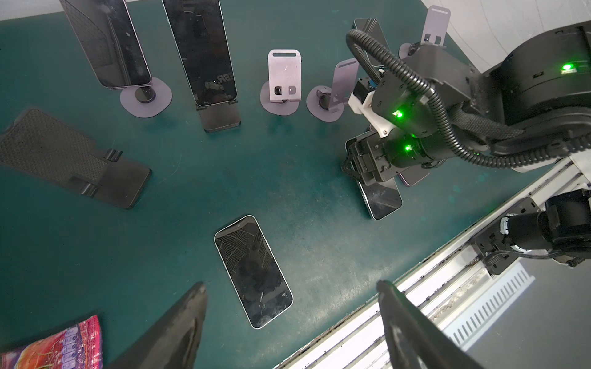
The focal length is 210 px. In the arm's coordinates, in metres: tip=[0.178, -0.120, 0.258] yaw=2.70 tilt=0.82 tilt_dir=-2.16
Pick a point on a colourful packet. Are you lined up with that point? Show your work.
Colourful packet: pixel (72, 349)
Where the gripper would land if it went straight down: (264, 269)
Error right in the picture ≈ -0.229 m
Error up in the picture ≈ -0.080 m
Picture right, in the arm's axes = (cos(yaw), sin(yaw)) = (cos(2.70), sin(2.70)) = (-0.904, 0.427)
Picture up, in the arm's axes = (-sin(yaw), cos(yaw)) = (-0.427, -0.904)
Move = error right · picture right + error up · picture up = -0.229 · (-0.904, 0.427) + (-0.080) · (-0.427, -0.904) = (0.241, -0.025) m
Goal = tip + move = (0.178, -0.120) + (0.241, -0.025) = (0.419, -0.145) m
Distance to move = √(0.241² + (-0.025)²) = 0.242 m
Lined up (within 0.02 m)? 0.242 ≥ 0.02, so no
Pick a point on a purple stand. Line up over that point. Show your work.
Purple stand: pixel (345, 71)
Where the gripper would land if it went straight down: (264, 269)
Error right in the picture ≈ 0.127 m
Error up in the picture ≈ 0.305 m
Picture right, in the arm's axes = (cos(yaw), sin(yaw)) = (cos(2.70), sin(2.70)) = (-0.904, 0.427)
Picture up, in the arm's axes = (-sin(yaw), cos(yaw)) = (-0.427, -0.904)
Move = error right · picture right + error up · picture up = 0.127 · (-0.904, 0.427) + 0.305 · (-0.427, -0.904) = (-0.245, -0.221) m
Goal = tip + move = (0.178, -0.120) + (-0.245, -0.221) = (-0.067, -0.341) m
Distance to move = √((-0.245)² + (-0.221)²) = 0.330 m
Lined up to begin with (within 0.02 m)? 0.330 ≥ 0.02, so no
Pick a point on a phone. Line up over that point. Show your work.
Phone: pixel (261, 287)
Where the gripper would land if it went straight down: (264, 269)
Error right in the picture ≈ -0.004 m
Error up in the picture ≈ -0.025 m
Picture right, in the arm's axes = (cos(yaw), sin(yaw)) = (cos(2.70), sin(2.70)) = (-0.904, 0.427)
Picture up, in the arm's axes = (-sin(yaw), cos(yaw)) = (-0.427, -0.904)
Move = error right · picture right + error up · picture up = -0.004 · (-0.904, 0.427) + (-0.025) · (-0.427, -0.904) = (0.014, 0.021) m
Goal = tip + move = (0.178, -0.120) + (0.014, 0.021) = (0.192, -0.099) m
Distance to move = √(0.014² + 0.021²) = 0.025 m
Lined up to begin with (within 0.02 m)? 0.025 ≥ 0.02, so no
